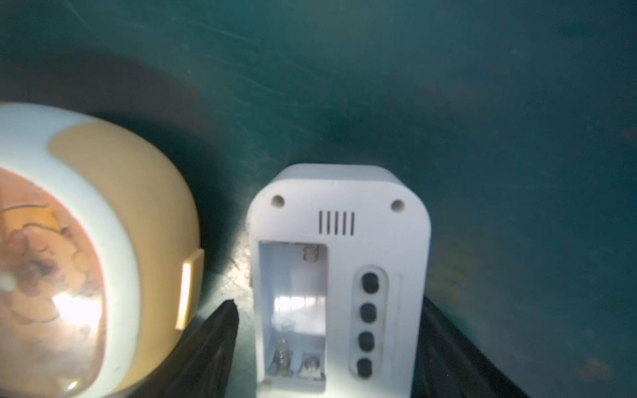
[request] Work out how far left or right the white plastic alarm clock seen at <339, 226> is from the claw.
[reply] right by 0.6 cm
